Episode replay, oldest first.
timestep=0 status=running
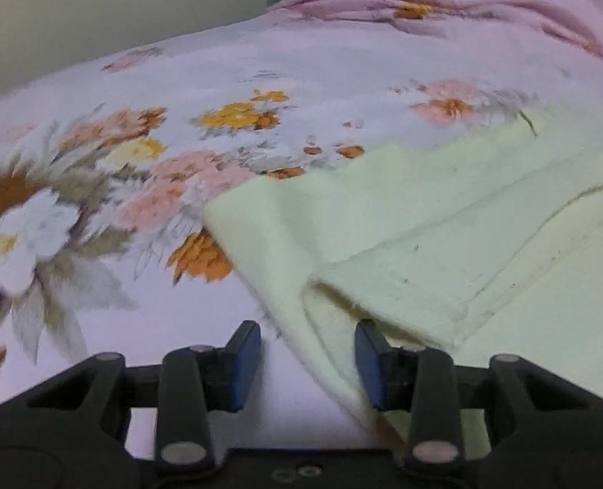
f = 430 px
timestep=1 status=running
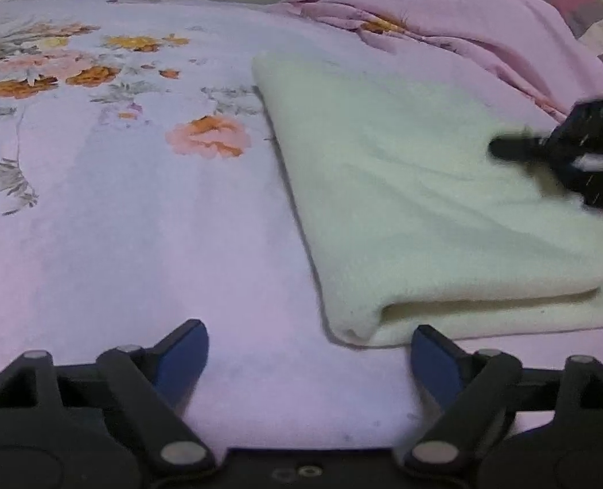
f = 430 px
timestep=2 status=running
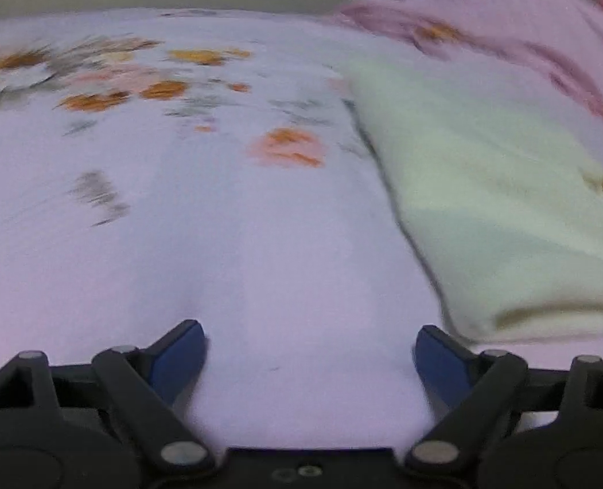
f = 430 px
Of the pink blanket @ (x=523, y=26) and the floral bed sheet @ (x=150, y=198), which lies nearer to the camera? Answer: The floral bed sheet is in front.
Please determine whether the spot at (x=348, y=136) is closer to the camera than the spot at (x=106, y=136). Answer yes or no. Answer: No.
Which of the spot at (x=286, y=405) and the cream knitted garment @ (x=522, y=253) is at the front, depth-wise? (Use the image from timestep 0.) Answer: The spot at (x=286, y=405) sits closer.
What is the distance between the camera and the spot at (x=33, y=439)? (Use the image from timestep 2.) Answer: 2.2 inches or so.
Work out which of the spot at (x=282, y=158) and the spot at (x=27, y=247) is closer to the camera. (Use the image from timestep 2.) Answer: Pretty sure it's the spot at (x=27, y=247).
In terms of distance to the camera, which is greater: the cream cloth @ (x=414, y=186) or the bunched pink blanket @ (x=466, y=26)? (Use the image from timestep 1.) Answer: That's the bunched pink blanket.
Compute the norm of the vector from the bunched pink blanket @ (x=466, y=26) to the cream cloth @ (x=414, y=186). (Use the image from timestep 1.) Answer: ~22.9 inches
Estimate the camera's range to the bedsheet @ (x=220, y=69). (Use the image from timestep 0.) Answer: 20.7 inches or so.
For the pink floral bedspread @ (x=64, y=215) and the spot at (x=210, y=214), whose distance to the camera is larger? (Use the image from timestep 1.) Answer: The spot at (x=210, y=214) is the farther one.
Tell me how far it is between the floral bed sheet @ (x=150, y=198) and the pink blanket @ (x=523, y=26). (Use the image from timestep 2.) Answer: I'd say 28.1 inches.
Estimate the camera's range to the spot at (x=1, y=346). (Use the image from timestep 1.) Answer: It's 4.2 inches away.
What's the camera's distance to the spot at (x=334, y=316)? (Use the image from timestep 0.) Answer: Looks like 7.0 inches.
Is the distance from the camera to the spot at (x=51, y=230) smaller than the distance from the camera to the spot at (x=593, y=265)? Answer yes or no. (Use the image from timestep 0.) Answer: No.
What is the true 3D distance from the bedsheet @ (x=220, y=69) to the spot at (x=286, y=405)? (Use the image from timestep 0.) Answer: It comes to 19.0 inches.
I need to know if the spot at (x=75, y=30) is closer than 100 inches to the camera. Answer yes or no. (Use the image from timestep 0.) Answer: Yes.
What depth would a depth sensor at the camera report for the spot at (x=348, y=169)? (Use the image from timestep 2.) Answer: It's roughly 9.9 inches from the lens.
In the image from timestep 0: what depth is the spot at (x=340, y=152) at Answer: Looks like 12.4 inches.
